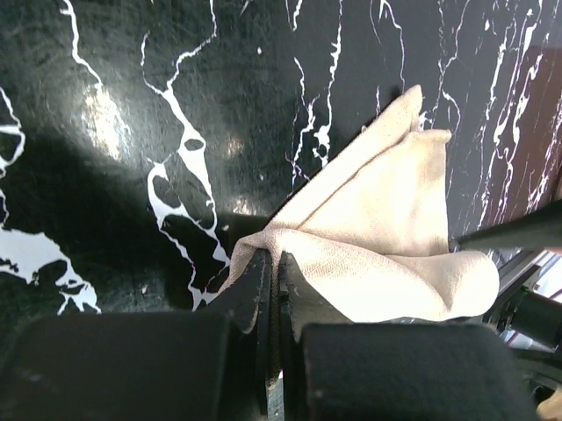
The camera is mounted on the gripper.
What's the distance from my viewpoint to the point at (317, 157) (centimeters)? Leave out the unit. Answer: 16.5
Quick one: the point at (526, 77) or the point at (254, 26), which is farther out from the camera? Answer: point at (526, 77)
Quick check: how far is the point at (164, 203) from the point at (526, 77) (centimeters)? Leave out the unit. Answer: 33.6
